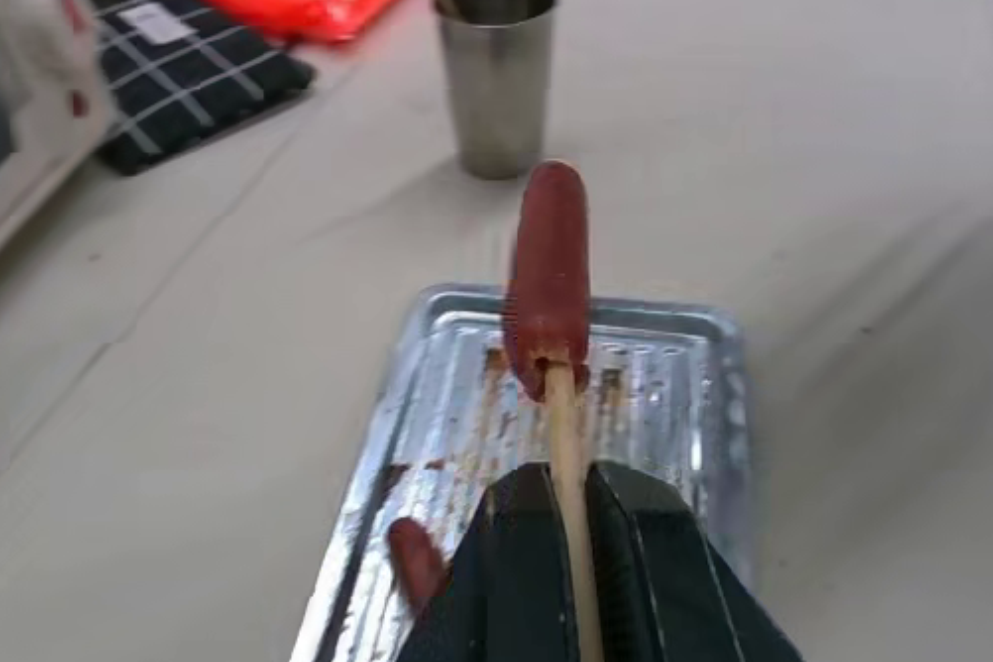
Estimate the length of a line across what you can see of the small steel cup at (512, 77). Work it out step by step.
True span ≈ 5.1 cm
Opposite edges: (445, 72), (549, 80)
Apparent span = √((549 − 445)² + (80 − 72)²) = 104 px
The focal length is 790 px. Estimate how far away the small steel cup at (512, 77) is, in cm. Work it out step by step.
Depth = focal length × true span ÷ apparent span = 790 × 5.1 ÷ 104 = 38.7 cm
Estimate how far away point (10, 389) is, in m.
0.325
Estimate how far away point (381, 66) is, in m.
0.506
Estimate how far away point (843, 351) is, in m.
0.323
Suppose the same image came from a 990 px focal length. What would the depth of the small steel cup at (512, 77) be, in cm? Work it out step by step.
Depth = focal length × true span ÷ apparent span = 990 × 5.1 ÷ 104 = 48.5 cm
